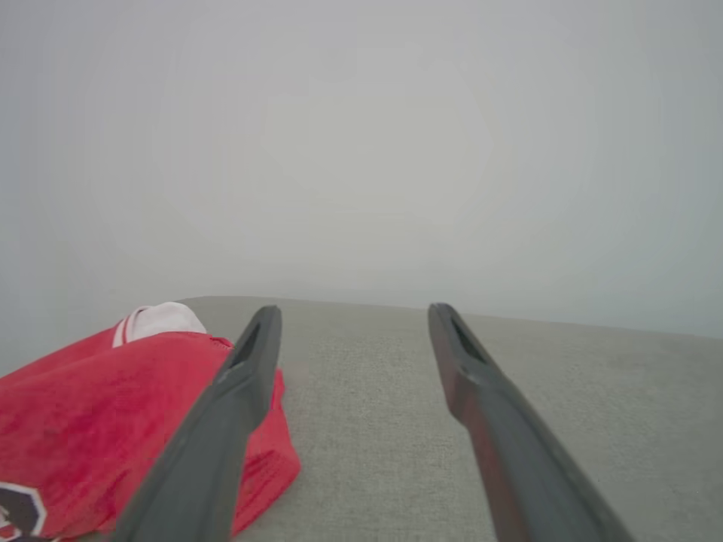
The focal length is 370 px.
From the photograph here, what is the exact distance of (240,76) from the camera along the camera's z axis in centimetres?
52.4

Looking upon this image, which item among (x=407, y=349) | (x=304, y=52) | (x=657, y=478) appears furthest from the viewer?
(x=304, y=52)

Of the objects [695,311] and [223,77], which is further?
[695,311]

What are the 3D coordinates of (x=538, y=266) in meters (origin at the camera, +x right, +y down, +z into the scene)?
(0.303, -0.008, 0.636)

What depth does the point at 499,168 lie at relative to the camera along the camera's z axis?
0.573 meters

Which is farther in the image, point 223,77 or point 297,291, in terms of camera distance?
point 297,291

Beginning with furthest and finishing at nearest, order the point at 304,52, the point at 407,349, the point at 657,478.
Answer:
the point at 304,52, the point at 407,349, the point at 657,478

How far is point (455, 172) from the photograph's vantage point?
57.5 cm

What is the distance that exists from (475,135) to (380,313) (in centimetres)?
31.1

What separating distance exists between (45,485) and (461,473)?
0.246 meters

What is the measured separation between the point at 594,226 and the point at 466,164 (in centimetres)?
24.5

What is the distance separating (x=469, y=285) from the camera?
25.57 inches

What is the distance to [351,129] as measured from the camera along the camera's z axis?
55.0 centimetres

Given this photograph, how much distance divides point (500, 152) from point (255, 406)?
0.579m

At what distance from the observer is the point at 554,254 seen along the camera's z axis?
62.9 centimetres

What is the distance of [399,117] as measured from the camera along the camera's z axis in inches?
21.38

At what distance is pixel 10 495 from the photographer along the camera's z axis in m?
0.171

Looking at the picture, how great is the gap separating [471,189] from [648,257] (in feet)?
1.121

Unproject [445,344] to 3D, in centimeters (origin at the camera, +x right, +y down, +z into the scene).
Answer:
(1.9, 1.7, 8.7)

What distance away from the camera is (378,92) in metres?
0.530

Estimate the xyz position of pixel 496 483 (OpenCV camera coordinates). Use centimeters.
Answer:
(2.3, 3.6, 6.4)

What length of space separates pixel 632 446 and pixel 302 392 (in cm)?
26.7

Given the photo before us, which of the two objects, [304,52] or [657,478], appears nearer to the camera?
[657,478]
